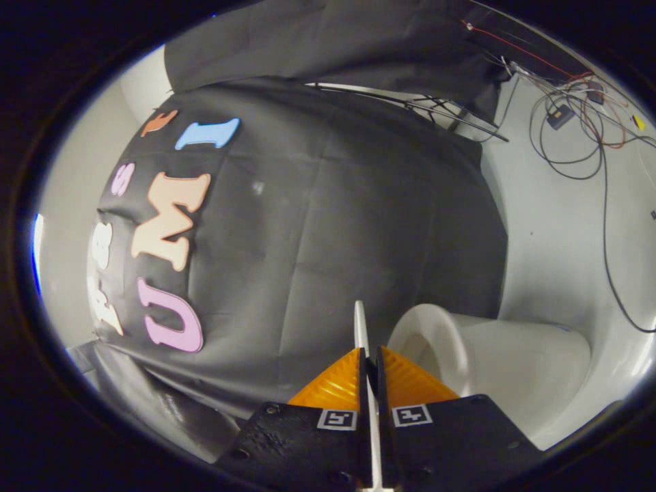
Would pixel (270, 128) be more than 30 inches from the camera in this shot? No
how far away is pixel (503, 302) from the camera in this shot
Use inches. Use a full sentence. From the viewpoint of this photo, pixel (503, 302) is 20 inches away.
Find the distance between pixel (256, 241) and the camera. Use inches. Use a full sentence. Looking through the camera, pixel (256, 241) is about 22 inches away.
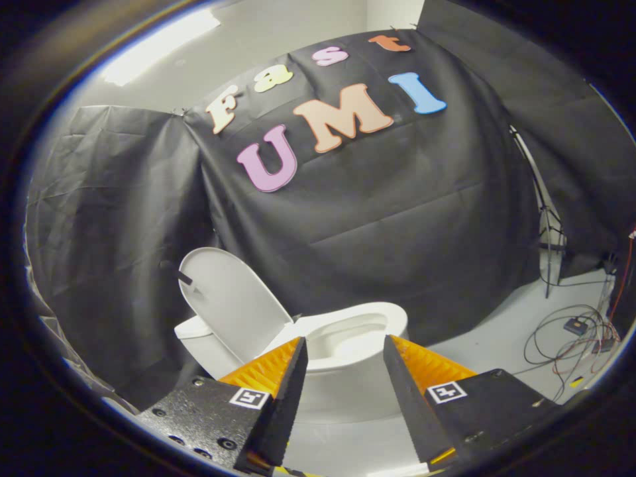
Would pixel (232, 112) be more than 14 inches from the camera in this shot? Yes
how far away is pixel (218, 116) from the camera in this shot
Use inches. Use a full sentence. From the viewpoint of this photo, pixel (218, 116) is 34 inches away.
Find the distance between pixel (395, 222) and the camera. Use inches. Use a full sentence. Looking through the camera, pixel (395, 222) is about 27 inches away.
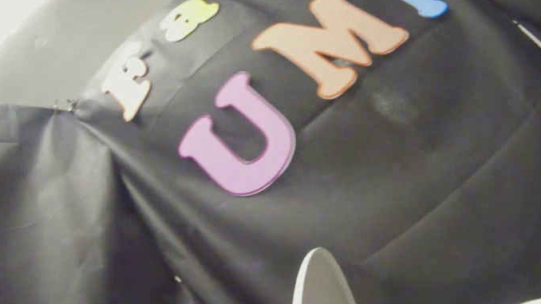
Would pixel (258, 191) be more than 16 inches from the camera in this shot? Yes
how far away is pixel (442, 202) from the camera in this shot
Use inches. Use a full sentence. From the viewpoint of this photo, pixel (442, 202) is 17 inches away.
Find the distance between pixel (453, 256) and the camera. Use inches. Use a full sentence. Looking through the camera, pixel (453, 256) is about 15 inches away.
